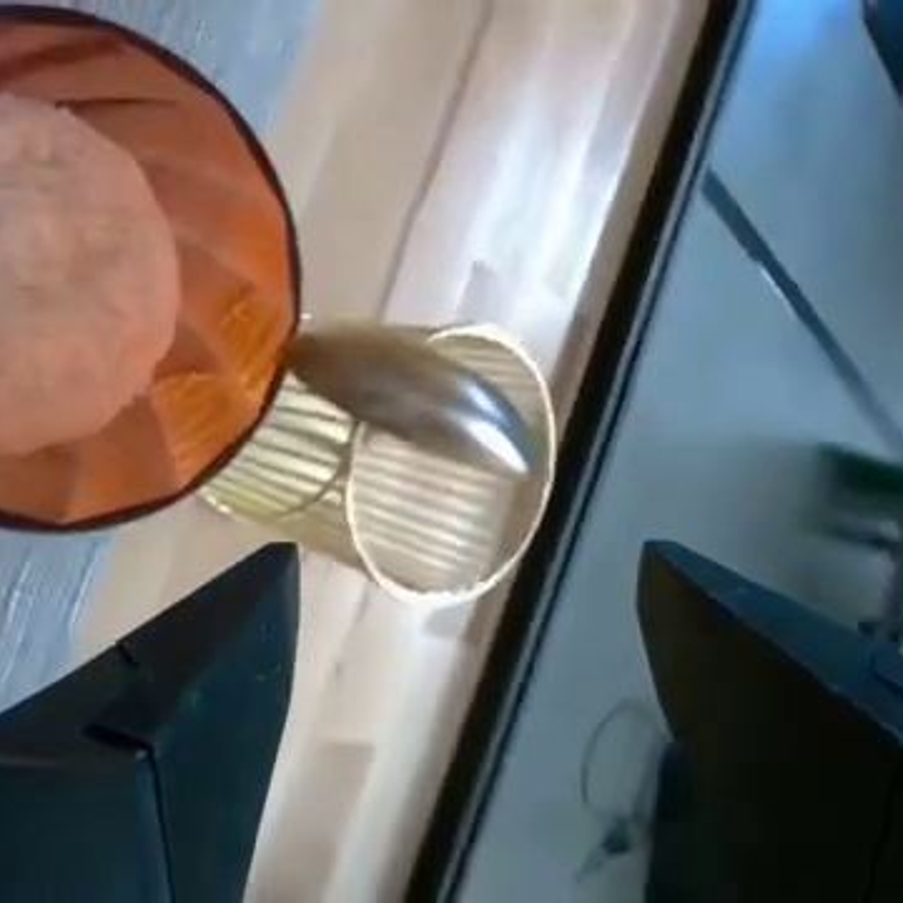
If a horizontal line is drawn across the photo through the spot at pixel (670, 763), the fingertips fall above it.
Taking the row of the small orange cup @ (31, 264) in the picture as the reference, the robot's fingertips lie below it.
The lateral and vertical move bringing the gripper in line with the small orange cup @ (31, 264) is 9.1 centimeters left and 3.3 centimeters up.
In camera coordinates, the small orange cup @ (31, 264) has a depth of 17.1 centimeters.
